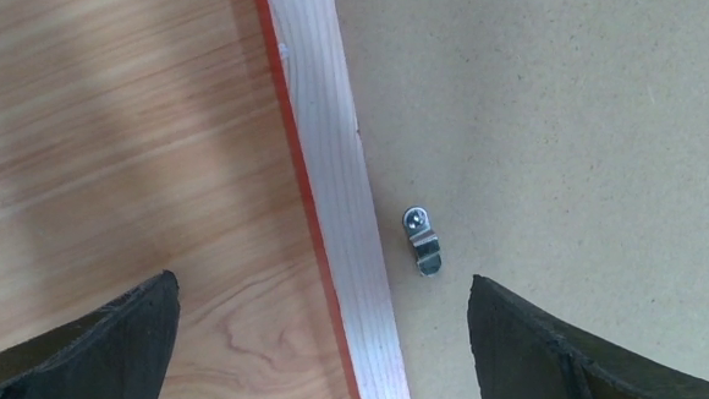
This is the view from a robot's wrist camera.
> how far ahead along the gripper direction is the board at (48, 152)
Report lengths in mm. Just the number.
16
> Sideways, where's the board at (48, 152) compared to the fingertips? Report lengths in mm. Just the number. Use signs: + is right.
-68
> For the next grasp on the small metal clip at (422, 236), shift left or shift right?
right
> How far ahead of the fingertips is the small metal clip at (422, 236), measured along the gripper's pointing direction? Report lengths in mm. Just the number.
15
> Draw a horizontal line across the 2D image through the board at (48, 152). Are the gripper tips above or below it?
below
